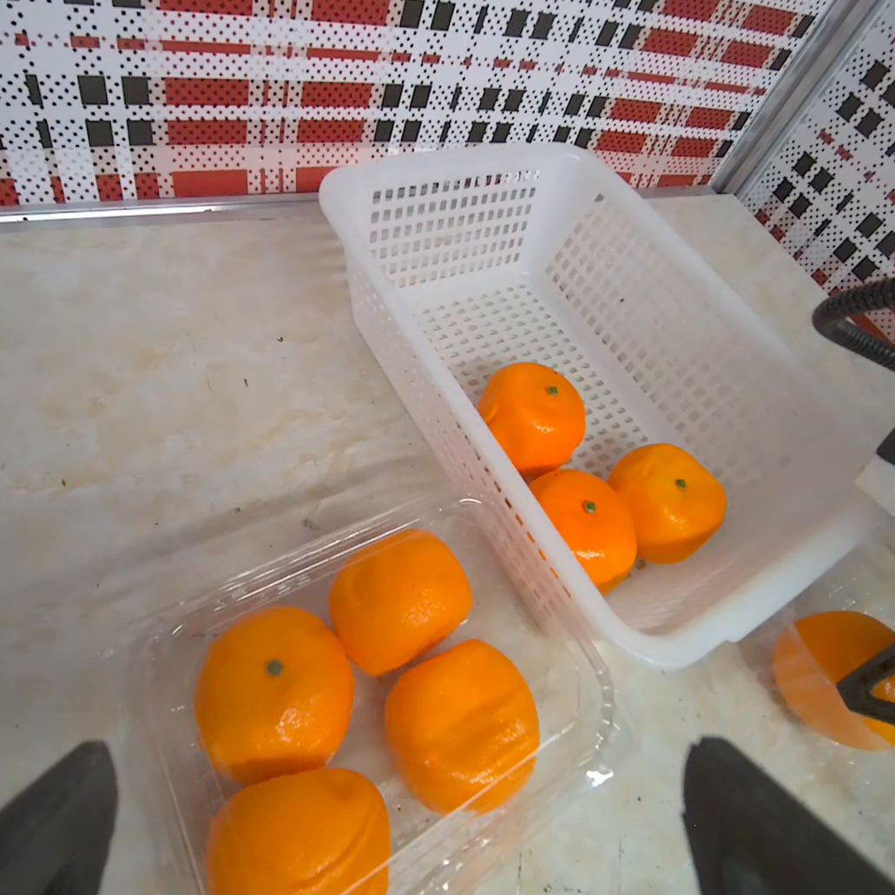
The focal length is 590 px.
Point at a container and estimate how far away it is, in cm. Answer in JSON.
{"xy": [455, 847], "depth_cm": 29.3}
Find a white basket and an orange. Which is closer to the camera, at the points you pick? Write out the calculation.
White basket: pixel (513, 258), depth ~ 53.8 cm
Orange: pixel (461, 717), depth ~ 27.3 cm
Comparison: 27.3 < 53.8
Answer: orange
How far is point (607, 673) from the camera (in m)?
0.35
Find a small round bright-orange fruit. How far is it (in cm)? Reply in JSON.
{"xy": [530, 406], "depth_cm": 38.6}
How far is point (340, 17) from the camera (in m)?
0.47
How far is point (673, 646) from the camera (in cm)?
26.0
